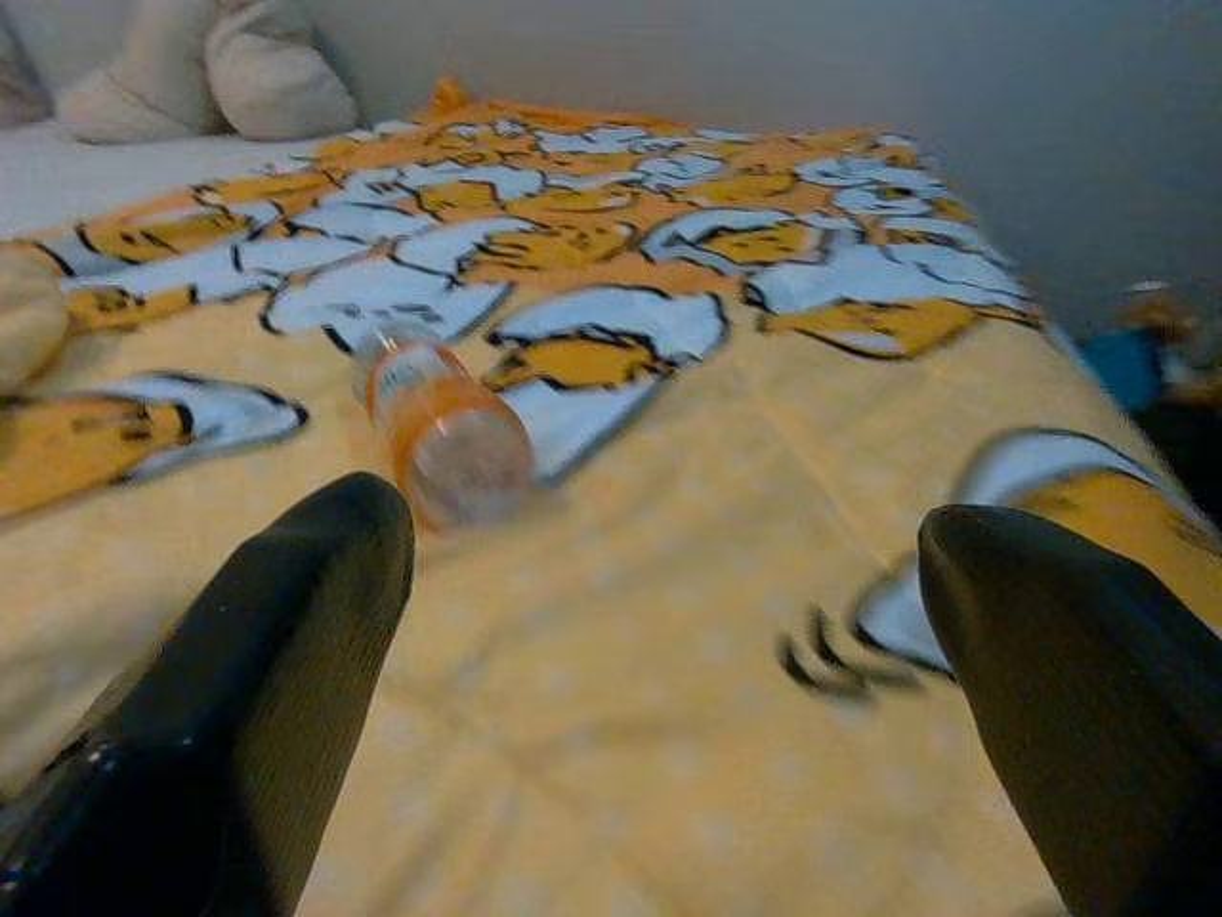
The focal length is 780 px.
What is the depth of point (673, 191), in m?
0.82
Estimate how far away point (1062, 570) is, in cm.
7.8
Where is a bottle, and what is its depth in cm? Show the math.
Location: (461, 444)
Edges: (390, 445), (497, 395)
Size in the image = sqrt((497 - 390)**2 + (445 - 395)**2) = 118 px
Real size ~ 4.9 cm
Distance from the camera = focal length * real size / size in the image = 780 * 4.9 / 118 = 32.4 cm
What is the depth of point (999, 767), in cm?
8.7
